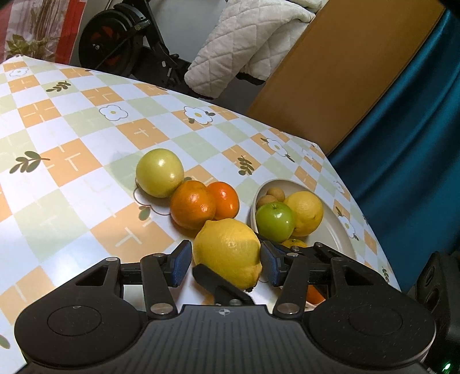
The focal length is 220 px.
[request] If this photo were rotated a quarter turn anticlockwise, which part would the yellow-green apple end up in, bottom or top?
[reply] bottom
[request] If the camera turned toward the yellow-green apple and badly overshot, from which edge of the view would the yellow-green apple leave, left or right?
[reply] right
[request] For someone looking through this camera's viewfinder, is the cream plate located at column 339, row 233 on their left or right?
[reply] right
